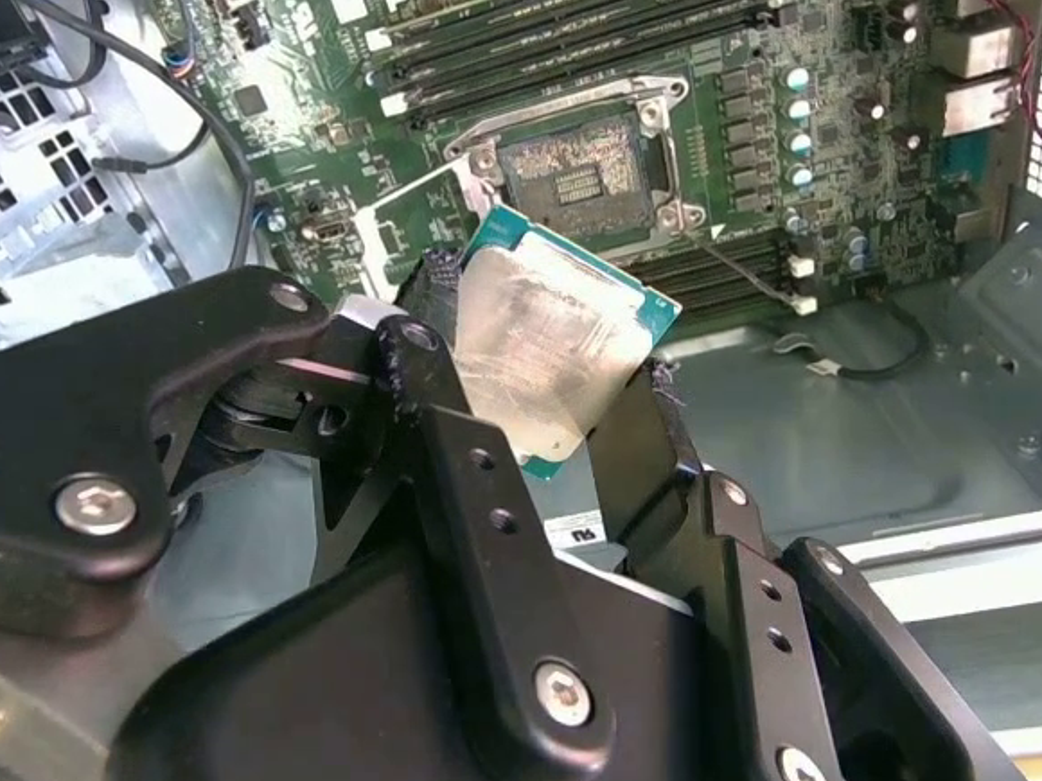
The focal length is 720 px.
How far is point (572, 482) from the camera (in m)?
0.299
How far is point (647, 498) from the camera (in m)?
0.128
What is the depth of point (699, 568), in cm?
10.1
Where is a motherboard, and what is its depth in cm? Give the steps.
Position in the image: (742, 130)
Opposite edges: (247, 146), (989, 146)
Apparent size = 989 - 247 = 742 px
Physical size ≈ 30.4 cm
Distance from the camera = focal length · physical size / apparent size = 720 · 30.4 / 742 = 29.5 cm
